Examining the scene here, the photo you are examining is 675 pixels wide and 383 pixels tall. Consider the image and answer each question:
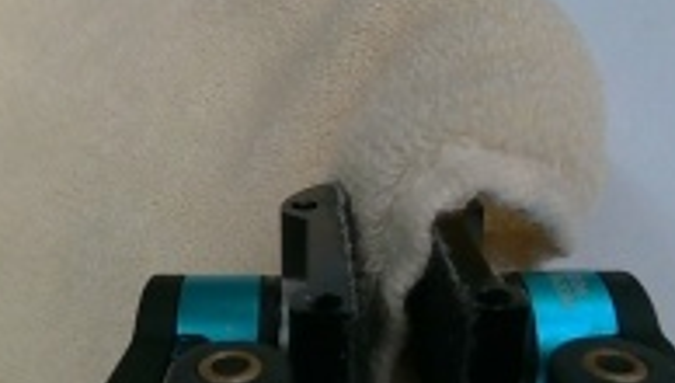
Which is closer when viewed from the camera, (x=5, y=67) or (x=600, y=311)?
(x=600, y=311)

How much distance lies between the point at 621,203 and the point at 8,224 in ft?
0.439

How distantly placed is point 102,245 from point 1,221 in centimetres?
2.6

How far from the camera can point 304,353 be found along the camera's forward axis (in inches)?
3.09

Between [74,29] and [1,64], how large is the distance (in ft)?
0.069

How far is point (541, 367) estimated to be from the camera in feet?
0.260

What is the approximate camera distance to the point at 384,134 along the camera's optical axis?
11.4 cm

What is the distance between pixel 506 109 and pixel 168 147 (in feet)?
0.269

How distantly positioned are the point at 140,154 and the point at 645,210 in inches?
4.29

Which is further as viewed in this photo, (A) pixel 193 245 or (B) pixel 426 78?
(A) pixel 193 245

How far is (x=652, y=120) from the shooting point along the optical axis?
0.171m

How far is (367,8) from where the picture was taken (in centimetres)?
13.6

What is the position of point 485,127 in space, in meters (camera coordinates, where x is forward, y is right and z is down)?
(0.108, 0.021, -0.009)

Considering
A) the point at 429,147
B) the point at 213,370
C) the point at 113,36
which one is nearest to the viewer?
the point at 213,370

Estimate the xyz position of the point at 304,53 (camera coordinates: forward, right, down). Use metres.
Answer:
(0.147, -0.007, -0.026)

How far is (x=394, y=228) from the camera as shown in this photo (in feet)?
0.333

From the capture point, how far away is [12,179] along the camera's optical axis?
17.2 centimetres

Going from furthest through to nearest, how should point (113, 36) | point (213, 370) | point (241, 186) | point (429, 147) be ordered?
point (113, 36)
point (241, 186)
point (429, 147)
point (213, 370)

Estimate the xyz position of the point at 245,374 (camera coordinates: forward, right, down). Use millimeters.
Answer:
(70, -9, 17)

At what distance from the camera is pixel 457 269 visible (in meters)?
0.086

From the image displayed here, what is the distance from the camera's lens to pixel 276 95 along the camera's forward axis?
5.86 inches

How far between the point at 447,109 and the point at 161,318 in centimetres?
5.2

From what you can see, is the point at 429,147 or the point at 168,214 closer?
the point at 429,147
